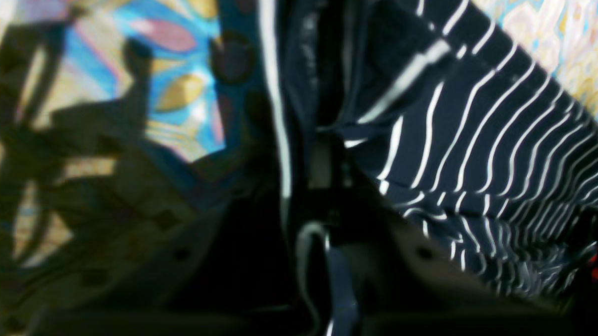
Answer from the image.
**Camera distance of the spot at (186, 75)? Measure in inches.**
The depth is 3.6 inches.

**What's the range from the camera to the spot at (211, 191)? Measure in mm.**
Close to 110 millimetres.

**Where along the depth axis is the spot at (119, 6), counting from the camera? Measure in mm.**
Roughly 78 millimetres.

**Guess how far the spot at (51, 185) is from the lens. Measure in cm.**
8.9 centimetres from the camera.

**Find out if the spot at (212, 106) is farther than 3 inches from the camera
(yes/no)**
yes

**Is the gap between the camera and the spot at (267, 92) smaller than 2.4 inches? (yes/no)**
no

